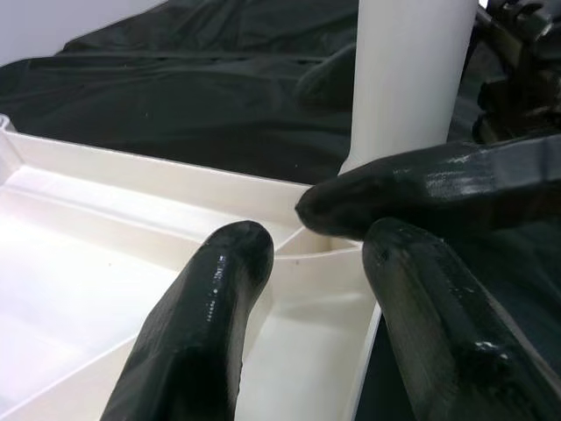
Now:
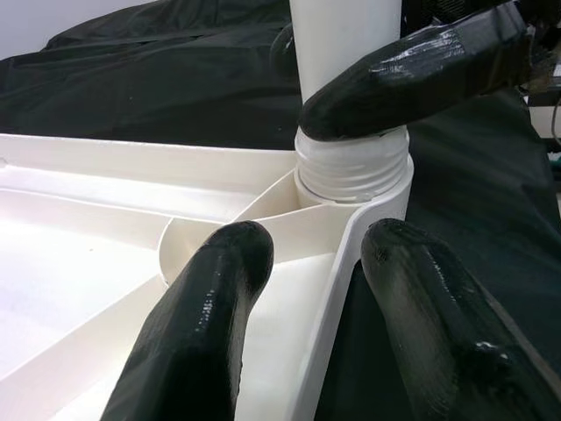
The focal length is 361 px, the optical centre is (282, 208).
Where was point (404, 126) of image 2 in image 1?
moved
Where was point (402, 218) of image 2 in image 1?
hidden
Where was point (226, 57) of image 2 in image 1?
[245, 84]
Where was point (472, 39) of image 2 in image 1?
moved
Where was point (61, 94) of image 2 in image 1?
[76, 102]
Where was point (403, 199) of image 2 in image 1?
hidden
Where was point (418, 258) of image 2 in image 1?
on the gripper
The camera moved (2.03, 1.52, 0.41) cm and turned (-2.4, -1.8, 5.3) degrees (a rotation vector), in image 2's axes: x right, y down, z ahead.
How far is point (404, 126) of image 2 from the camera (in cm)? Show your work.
In image 1: it moved, so can't triangulate
Estimated depth ≈ 14.3 cm
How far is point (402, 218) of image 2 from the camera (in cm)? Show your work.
In image 1: hidden, so can't triangulate
Estimated depth ≈ 17.3 cm
